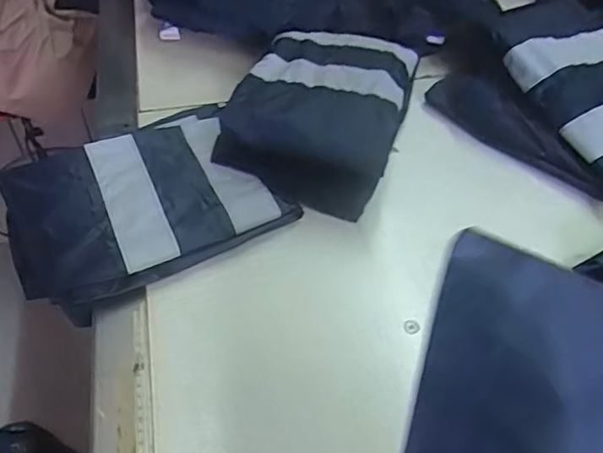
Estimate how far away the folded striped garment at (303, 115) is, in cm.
66.3
